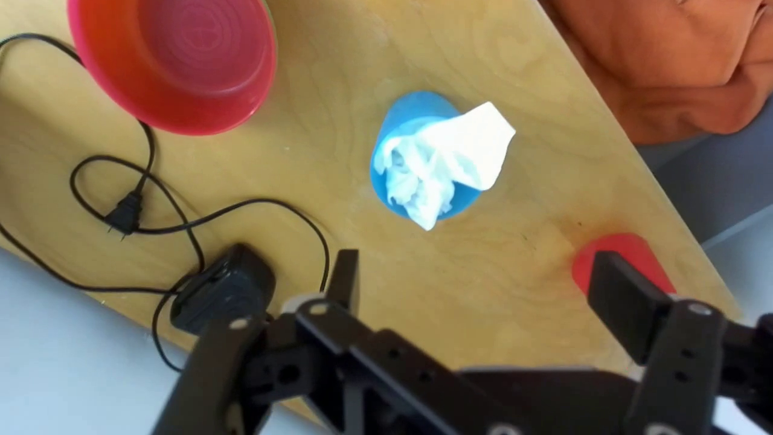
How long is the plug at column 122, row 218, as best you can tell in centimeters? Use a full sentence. Measured end to end, the plug at column 122, row 218 is approximately 3.4 cm.
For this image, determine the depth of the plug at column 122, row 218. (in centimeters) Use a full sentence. Looking through the camera, the plug at column 122, row 218 is about 37.5 cm away.
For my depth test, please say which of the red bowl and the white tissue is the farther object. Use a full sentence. Of the red bowl and the white tissue, the one farther from the camera is the red bowl.
